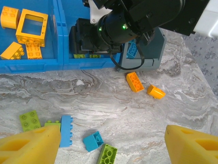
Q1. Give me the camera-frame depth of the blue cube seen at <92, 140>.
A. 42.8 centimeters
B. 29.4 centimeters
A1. B.

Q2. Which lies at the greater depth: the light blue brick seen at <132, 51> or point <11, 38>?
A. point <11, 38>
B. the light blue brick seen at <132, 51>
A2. B.

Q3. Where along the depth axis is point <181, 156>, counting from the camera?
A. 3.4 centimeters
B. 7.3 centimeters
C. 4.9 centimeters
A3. B.

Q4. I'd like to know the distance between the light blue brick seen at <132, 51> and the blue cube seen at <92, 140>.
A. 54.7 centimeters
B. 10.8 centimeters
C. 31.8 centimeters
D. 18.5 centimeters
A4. C.

